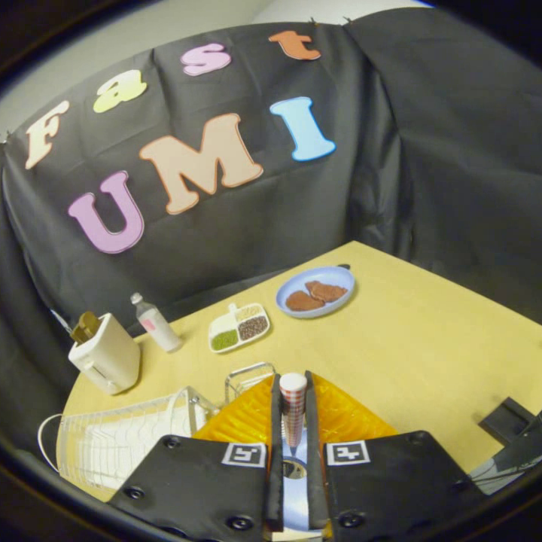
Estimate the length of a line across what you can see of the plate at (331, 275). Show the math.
Physical span: about 20.8 cm
Opposite edges: (277, 305), (355, 279)
Span in pixels = sqrt((355 - 277)^2 + (305 - 279)^2) = 82 px
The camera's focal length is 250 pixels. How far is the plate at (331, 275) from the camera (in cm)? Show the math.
Distance = focal length * physical span / span in pixels = 250 * 20.8 / 82 = 63.4 cm
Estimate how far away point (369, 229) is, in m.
0.94
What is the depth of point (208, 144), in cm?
68.9
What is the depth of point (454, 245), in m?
0.80
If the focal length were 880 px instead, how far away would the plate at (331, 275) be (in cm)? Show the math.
Distance = focal length * physical span / span in pixels = 880 * 20.8 / 82 = 223.2 cm
